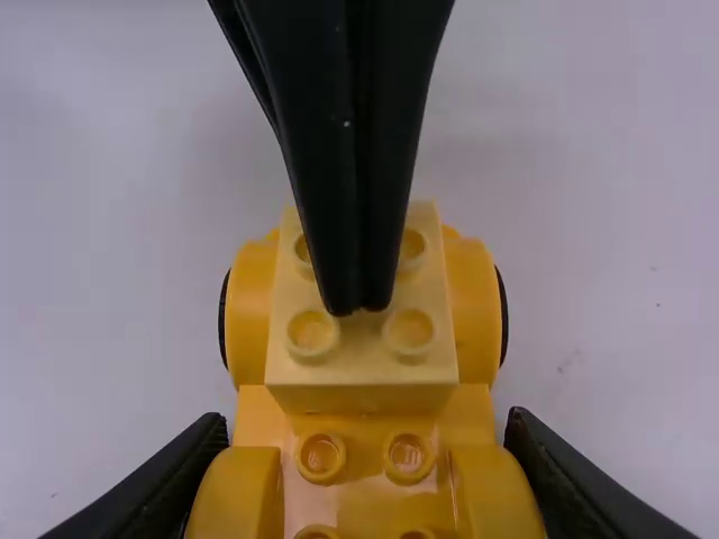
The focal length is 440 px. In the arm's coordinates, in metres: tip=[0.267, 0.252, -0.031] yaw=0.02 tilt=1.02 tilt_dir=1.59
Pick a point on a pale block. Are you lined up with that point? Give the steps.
Pale block: at (362, 389)
Spot straight below the gripper: (364, 436)
Offset right in the picture ≈ 0.000 m
Offset up in the picture ≈ 0.001 m
Picture right, in the arm's axes = (cos(yaw), sin(yaw)) = (cos(0.02), sin(0.02)) = (1.000, 0.020)
Picture up, in the arm's axes = (-sin(yaw), cos(yaw)) = (-0.020, 1.000)
Move = offset right × picture right + offset up × picture up = 0.000 × (1.000, 0.020) + 0.001 × (-0.020, 1.000) = (0.000, 0.001) m
New position = tip + move = (0.267, 0.252) + (0.000, 0.001) = (0.267, 0.253) m
Length of the move = √(0.000² + 0.001²) = 0.001 m
Lined up (within 0.02 m)? 0.001 < 0.02, so yes
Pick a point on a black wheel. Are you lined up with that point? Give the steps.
Black wheel: at (504, 316)
Spot straight below the gripper: (364, 436)
Offset right in the picture ≈ 0.030 m
Offset up in the picture ≈ 0.021 m
Picture right, in the arm's axes = (cos(yaw), sin(yaw)) = (cos(0.02), sin(0.02)) = (1.000, 0.020)
Picture up, in the arm's axes = (-sin(yaw), cos(yaw)) = (-0.020, 1.000)
Move = offset right × picture right + offset up × picture up = 0.030 × (1.000, 0.020) + 0.021 × (-0.020, 1.000) = (0.030, 0.022) m
New position = tip + move = (0.267, 0.252) + (0.030, 0.022) = (0.297, 0.274) m
Length of the move = √(0.030² + 0.022²) = 0.037 m
Lined up (within 0.02 m)? 0.037 ≥ 0.02, so no
